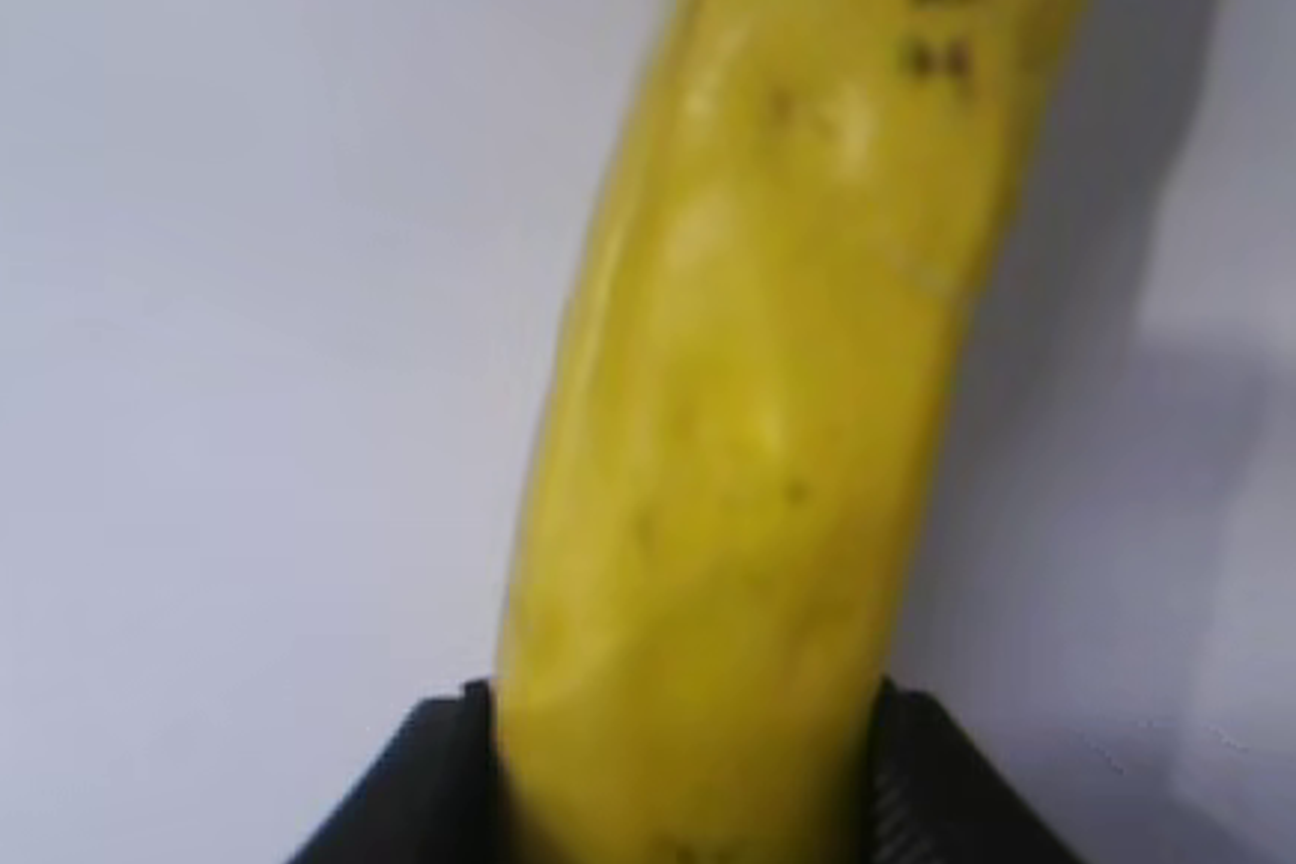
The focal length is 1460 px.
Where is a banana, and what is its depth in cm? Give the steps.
Position in the image: (811, 186)
Edges: (530, 471), (905, 554)
Size in the image = √((905 - 530)² + (554 - 471)²) = 384 px
Actual size ≈ 2.9 cm
Depth = focal length × actual size / size in the image = 1460 × 2.9 / 384 = 11.0 cm
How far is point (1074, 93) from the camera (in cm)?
14.6
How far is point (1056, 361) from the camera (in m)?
0.151
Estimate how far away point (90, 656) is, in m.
0.153
